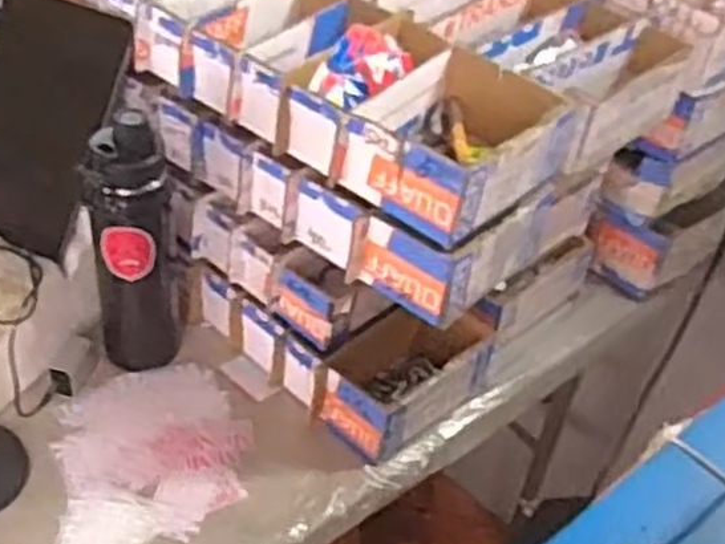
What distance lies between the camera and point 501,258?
88.0cm

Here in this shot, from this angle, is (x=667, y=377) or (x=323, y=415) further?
(x=667, y=377)

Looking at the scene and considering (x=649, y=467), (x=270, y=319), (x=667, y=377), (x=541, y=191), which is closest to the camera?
(x=649, y=467)

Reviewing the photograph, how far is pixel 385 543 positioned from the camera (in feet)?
5.80

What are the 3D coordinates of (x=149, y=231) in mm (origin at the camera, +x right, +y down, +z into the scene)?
(-196, -37, 902)

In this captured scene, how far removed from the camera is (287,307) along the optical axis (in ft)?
3.13

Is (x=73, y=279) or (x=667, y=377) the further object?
(x=667, y=377)

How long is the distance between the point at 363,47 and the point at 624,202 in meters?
0.37

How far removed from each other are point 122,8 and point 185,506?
0.48 meters

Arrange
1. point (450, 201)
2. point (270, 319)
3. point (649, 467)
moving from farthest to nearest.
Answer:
point (270, 319) → point (450, 201) → point (649, 467)

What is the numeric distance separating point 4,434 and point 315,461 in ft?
0.98

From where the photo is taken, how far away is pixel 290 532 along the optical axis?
2.890 feet

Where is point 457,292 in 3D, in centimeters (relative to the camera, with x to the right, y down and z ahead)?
(7.8, 1.8, 84.2)

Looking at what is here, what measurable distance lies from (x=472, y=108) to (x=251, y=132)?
0.654 ft

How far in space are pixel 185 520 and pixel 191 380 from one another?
17.5cm

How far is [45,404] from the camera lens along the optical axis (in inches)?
37.54

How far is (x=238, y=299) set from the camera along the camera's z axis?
1006 millimetres

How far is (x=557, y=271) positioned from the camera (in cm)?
109.1

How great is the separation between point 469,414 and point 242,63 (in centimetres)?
41.9

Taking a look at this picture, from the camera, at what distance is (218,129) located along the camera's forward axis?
93.2 cm

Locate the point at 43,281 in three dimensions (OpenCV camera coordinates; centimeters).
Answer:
(-31.4, 0.9, 95.2)

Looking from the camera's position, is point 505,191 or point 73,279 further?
point 73,279

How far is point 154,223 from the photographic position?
0.90 metres
